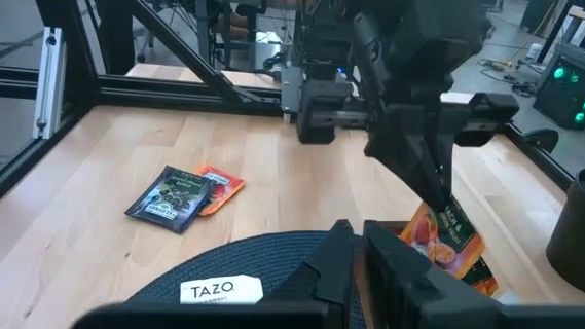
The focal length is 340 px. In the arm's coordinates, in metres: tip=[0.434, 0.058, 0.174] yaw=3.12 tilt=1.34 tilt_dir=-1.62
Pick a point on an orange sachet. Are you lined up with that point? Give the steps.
Orange sachet: at (229, 184)
Where the gripper would land if lowered vertically: below the image
Offset right in the image ≈ -0.110 m
Offset up in the image ≈ 0.249 m
Image right, in the arm's axes = (cos(yaw), sin(yaw)) = (cos(3.12), sin(3.12)) = (-1.000, 0.022)
Image up, in the arm's axes = (-sin(yaw), cos(yaw)) = (-0.022, -1.000)
Move = offset right × image right + offset up × image up = -0.110 × (-1.000, 0.022) + 0.249 × (-0.022, -1.000) = (0.105, -0.251) m
Target = tip + move = (0.434, 0.058) + (0.105, -0.251) = (0.539, -0.193) m
Distance to move = √(0.105² + (-0.251)²) = 0.272 m
Lined up (within 0.02 m)? 0.272 ≥ 0.02, so no
